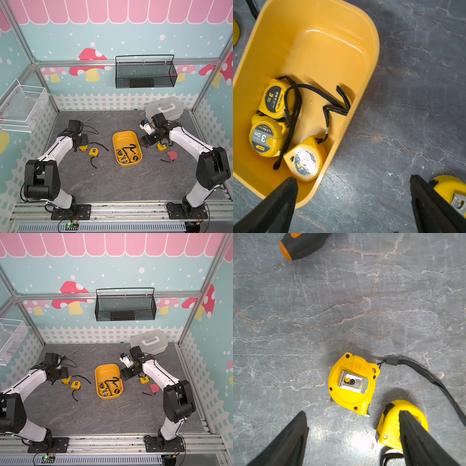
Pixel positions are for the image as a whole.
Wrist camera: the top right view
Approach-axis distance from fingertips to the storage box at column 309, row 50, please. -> ~18.4 cm
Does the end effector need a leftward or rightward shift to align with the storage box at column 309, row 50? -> left
